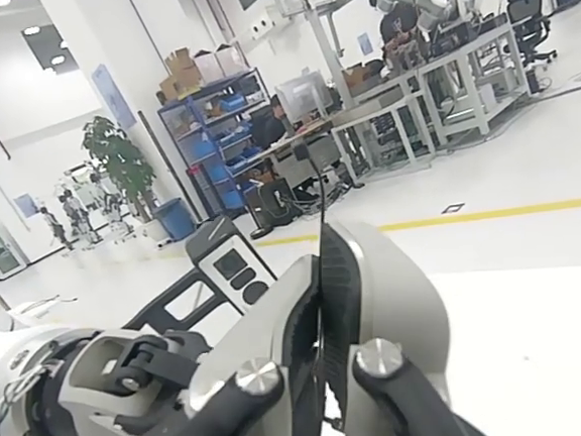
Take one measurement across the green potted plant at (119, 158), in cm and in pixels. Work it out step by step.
Physical size ≈ 130.7 cm
Edge pixels: (89, 123), (155, 201)
Size in pixels = √((155 − 89)² + (201 − 123)²) = 102 px
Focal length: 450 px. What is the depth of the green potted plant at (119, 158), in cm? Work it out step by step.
Distance from the camera = focal length × physical size ÷ size in pixels = 450 × 130.7 ÷ 102 = 576.6 cm
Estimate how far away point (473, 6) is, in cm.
406.3
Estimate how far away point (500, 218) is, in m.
2.44
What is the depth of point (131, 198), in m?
6.08
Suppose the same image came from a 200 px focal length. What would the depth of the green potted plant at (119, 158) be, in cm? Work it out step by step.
Distance from the camera = focal length × physical size ÷ size in pixels = 200 × 130.7 ÷ 102 = 256.3 cm
